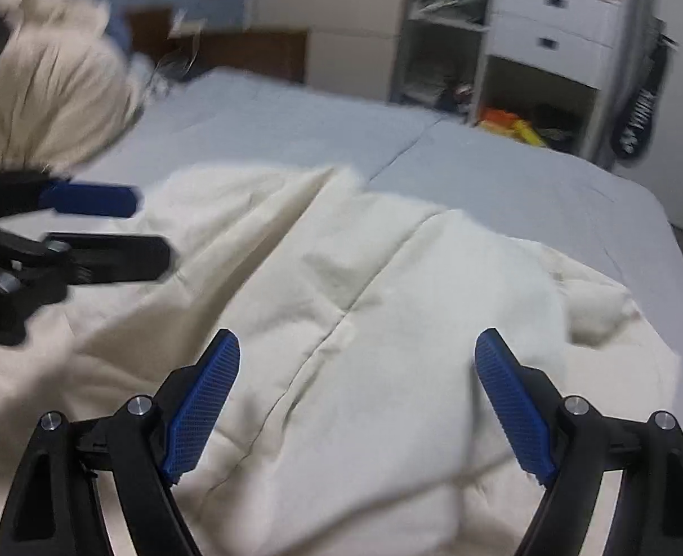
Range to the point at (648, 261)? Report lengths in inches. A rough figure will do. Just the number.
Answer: 16
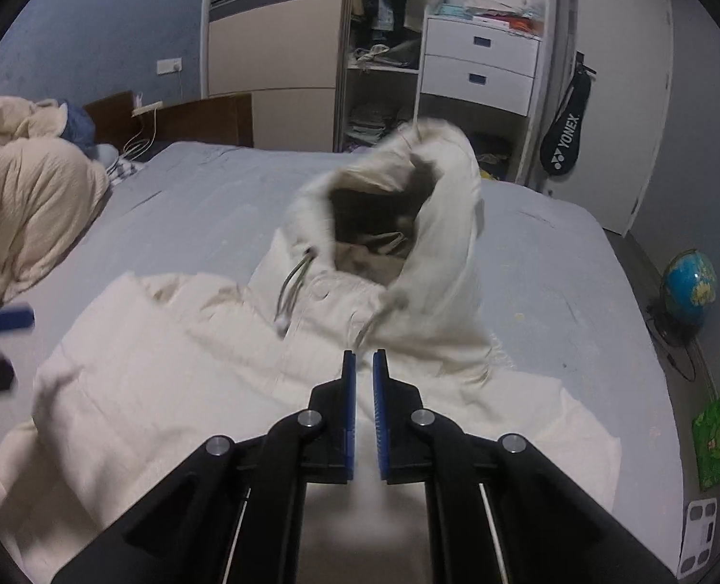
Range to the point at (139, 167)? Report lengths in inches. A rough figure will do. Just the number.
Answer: 32
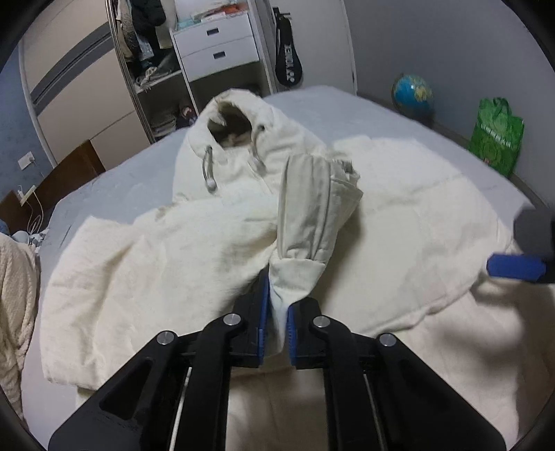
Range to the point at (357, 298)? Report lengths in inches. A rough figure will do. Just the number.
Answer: 5
